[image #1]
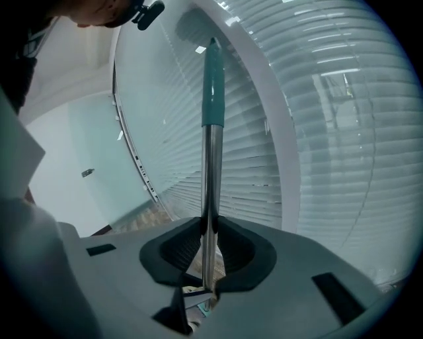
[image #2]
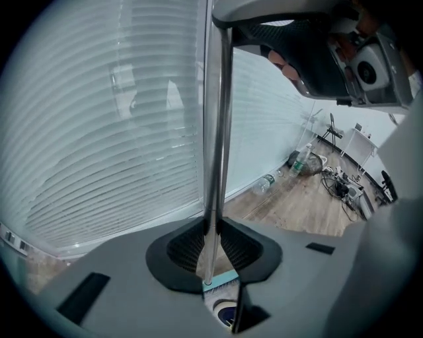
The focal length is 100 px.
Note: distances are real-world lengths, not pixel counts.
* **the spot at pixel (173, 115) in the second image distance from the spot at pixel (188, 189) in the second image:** 0.282 metres.
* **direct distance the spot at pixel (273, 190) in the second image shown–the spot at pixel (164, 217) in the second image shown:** 0.743 metres.
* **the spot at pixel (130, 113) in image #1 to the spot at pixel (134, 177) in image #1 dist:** 1.452 metres.
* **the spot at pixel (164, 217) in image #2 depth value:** 0.419 metres.
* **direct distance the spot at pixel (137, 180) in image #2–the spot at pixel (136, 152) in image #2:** 0.092 metres.
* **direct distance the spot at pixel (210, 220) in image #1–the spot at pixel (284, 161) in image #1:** 0.135 metres.
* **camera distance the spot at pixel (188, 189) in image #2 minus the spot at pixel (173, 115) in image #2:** 0.184 metres.
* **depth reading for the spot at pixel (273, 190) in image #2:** 0.675 metres.
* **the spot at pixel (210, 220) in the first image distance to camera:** 0.102 metres.
